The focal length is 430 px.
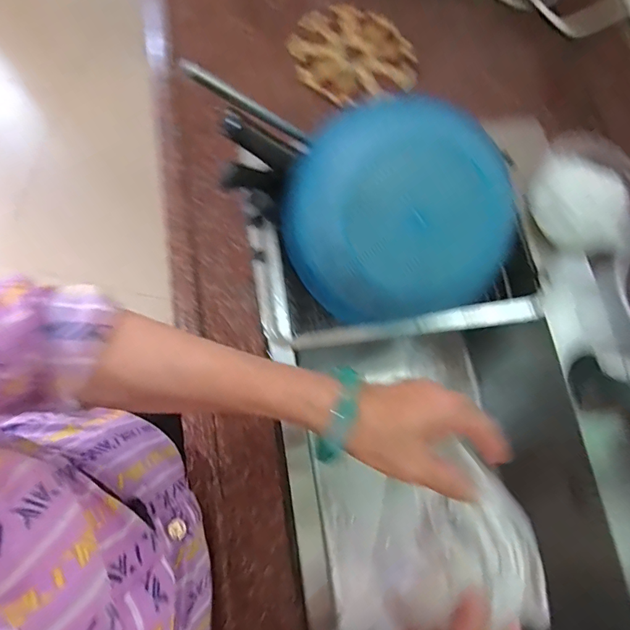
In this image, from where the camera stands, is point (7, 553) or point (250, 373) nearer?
point (7, 553)

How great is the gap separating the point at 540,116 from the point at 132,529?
26.24 inches

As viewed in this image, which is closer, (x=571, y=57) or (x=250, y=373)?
(x=250, y=373)

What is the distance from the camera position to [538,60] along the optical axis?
588 millimetres

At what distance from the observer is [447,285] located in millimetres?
467

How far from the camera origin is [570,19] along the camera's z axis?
55.4 cm

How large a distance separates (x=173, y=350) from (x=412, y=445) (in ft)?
0.522

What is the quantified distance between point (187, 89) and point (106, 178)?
1.892 metres

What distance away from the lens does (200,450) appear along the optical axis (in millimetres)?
448

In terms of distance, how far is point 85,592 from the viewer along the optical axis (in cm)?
18.0

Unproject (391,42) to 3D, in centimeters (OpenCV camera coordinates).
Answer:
(10.4, -36.8, 58.7)

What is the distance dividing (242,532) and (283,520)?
1.63 inches

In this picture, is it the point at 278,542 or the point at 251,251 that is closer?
the point at 278,542

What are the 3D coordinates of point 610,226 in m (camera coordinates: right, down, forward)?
(0.335, -0.100, 0.493)

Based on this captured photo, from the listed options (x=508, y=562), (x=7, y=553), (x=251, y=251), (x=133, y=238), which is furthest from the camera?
(x=133, y=238)

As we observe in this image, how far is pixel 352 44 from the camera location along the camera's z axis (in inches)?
22.94

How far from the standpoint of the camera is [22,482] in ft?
0.692

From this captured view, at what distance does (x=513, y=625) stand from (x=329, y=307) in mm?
324

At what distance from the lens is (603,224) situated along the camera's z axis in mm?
497

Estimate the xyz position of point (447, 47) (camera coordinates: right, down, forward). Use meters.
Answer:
(0.199, -0.402, 0.652)

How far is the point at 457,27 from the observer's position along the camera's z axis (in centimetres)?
64.3

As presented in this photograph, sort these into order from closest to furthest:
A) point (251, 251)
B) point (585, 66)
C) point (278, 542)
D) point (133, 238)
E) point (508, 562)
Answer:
point (508, 562), point (278, 542), point (251, 251), point (585, 66), point (133, 238)

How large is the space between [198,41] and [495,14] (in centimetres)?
41.6
